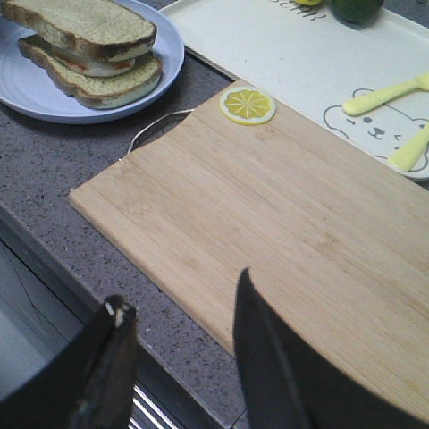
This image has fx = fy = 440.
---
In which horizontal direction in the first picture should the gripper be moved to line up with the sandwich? Left
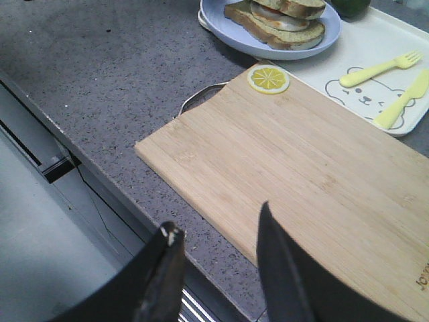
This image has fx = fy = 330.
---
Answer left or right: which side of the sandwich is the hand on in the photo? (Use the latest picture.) Left
